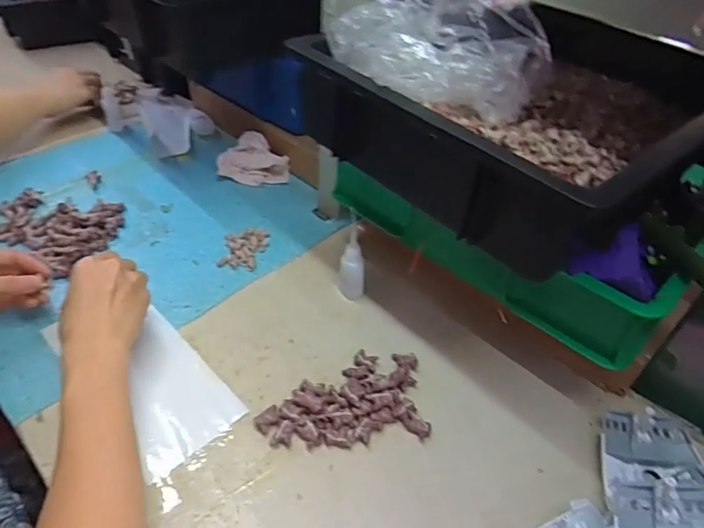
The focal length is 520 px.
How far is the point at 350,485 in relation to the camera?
430mm

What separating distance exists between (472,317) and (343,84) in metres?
0.313

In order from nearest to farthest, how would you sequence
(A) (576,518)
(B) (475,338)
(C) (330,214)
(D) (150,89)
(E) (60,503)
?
(E) (60,503) → (A) (576,518) → (B) (475,338) → (C) (330,214) → (D) (150,89)

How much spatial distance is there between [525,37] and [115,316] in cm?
41.4

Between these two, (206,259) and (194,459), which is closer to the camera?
(194,459)

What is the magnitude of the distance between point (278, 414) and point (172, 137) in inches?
20.11

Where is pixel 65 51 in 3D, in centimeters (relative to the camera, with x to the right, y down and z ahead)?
(-57.9, -42.9, 105.3)

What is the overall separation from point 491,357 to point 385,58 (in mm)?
317

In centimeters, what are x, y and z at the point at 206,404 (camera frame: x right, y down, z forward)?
(-13.0, 12.6, 47.0)

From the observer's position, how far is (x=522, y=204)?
35.2cm

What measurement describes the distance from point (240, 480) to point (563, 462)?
0.906 feet

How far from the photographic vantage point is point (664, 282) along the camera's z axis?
1.425 feet

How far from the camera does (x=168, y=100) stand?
2.961 ft

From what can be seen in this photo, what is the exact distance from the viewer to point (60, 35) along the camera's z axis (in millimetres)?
1021

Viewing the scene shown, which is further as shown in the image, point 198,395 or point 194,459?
point 198,395

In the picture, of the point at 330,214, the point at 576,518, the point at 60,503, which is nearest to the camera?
the point at 60,503

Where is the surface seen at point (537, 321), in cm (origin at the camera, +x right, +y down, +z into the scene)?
(17.1, 5.3, 48.2)

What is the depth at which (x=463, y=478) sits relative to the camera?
0.442m

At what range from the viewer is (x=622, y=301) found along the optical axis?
0.398 meters

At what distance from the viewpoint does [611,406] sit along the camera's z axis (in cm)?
49.8

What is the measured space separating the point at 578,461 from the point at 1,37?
1.263 meters

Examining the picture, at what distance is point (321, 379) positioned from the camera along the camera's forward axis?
1.645 ft

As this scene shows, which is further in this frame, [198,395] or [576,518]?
[198,395]
